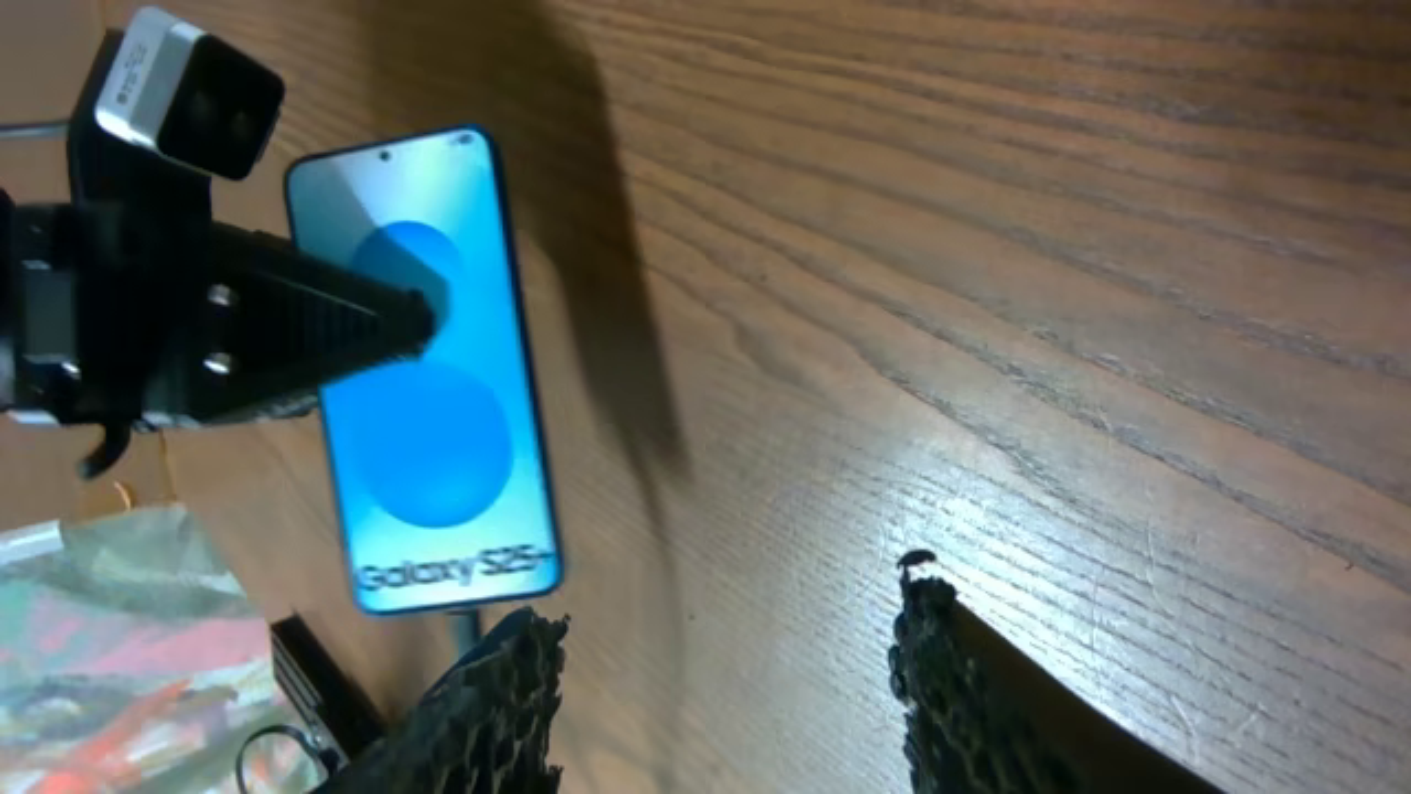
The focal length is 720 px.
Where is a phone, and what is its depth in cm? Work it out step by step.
Location: (400, 210)
Edges: (386, 142), (463, 605)
Apparent span = √((463 − 386)² + (605 − 142)²) = 469 px
Real span ≈ 15.5 cm
Depth = focal length × real span ÷ apparent span = 720 × 15.5 ÷ 469 = 23.8 cm
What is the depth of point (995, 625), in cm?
19.2
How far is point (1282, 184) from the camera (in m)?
0.136
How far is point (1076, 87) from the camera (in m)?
0.155
